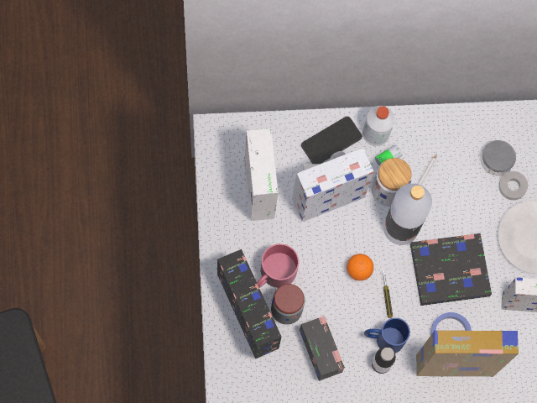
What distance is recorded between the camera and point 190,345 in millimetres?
4408

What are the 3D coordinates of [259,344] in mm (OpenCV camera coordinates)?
(-20, 329, 3347)

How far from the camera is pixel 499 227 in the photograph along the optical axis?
11.760 feet

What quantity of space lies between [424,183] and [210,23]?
0.66 m

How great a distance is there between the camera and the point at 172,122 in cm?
460.5

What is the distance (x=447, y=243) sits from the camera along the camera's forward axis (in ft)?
11.68

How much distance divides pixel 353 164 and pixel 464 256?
382mm

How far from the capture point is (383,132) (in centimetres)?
355.1

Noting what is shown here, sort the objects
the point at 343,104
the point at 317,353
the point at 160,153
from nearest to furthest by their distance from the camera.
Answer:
1. the point at 317,353
2. the point at 343,104
3. the point at 160,153

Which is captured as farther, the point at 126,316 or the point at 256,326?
the point at 126,316

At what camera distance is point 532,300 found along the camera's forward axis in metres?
3.44

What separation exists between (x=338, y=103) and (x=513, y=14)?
0.71 meters

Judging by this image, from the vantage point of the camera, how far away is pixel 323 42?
3.73 m

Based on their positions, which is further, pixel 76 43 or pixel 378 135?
pixel 76 43

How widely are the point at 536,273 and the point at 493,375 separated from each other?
277 millimetres

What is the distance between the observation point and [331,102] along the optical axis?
4.16 metres

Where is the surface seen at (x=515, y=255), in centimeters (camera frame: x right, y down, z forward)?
(60.6, 13.3, 357.5)
